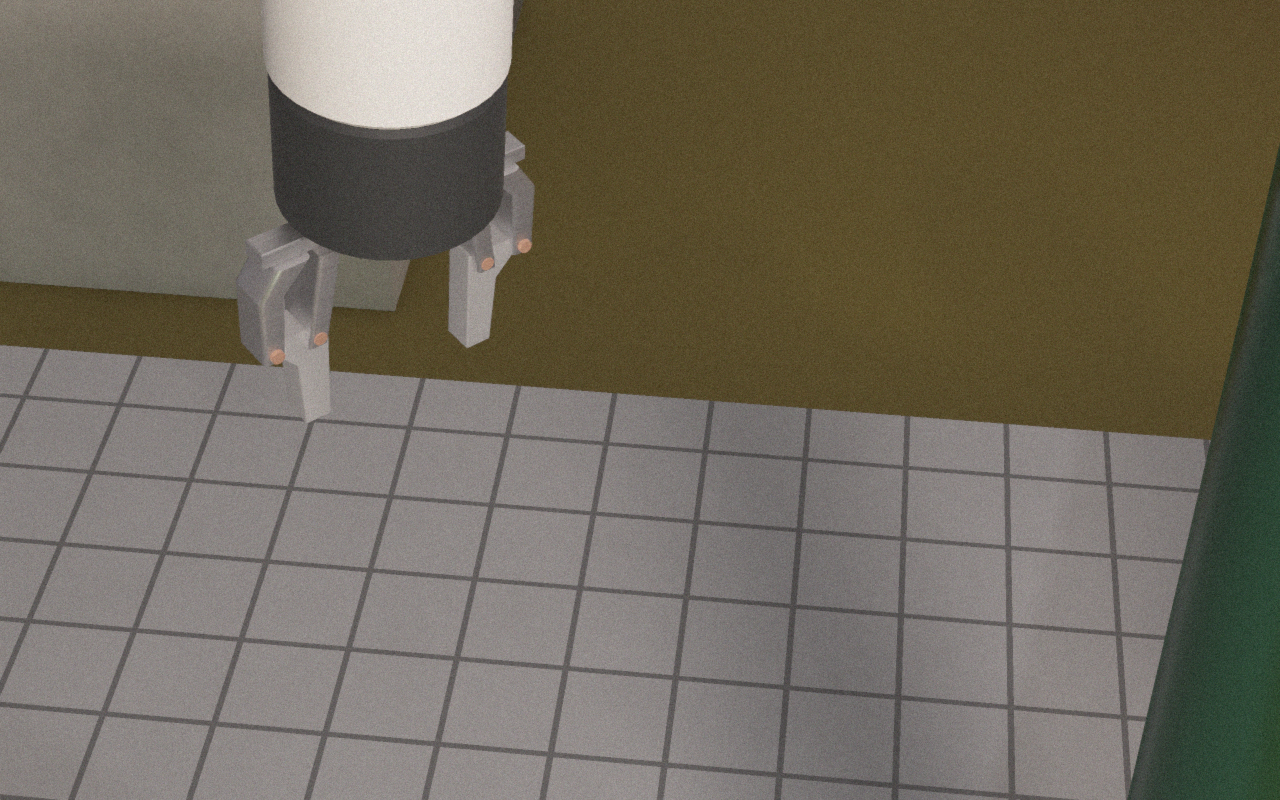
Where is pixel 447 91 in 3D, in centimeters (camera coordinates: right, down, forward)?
(-5.3, -8.4, 61.8)

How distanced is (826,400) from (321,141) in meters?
1.353

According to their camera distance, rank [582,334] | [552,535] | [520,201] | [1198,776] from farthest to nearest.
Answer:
[582,334], [552,535], [520,201], [1198,776]

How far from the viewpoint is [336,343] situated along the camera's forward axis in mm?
2010

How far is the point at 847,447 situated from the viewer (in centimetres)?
96.9

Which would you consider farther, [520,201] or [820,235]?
[820,235]

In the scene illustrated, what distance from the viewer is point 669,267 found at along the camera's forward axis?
2093 mm

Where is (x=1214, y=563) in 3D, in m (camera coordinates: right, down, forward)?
(0.096, 0.027, 0.377)

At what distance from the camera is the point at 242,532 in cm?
92.9

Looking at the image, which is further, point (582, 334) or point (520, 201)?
point (582, 334)

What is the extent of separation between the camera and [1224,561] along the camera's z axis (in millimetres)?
374

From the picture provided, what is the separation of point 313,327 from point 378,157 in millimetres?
75

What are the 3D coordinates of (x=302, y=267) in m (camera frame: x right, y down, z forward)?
(-0.099, -0.039, 0.664)

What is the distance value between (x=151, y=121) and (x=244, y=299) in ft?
4.290

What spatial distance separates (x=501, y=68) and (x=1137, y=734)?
38.4 cm

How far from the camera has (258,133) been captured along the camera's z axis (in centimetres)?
192.1

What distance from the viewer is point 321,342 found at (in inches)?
27.03

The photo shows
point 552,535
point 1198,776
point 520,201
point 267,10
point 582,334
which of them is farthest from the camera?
point 582,334

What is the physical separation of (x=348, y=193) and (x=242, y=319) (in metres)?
0.064

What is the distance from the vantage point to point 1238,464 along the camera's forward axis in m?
0.362

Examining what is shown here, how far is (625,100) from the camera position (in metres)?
2.295

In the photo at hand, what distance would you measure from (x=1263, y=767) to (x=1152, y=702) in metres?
0.034

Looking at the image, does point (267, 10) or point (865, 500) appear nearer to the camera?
point (267, 10)
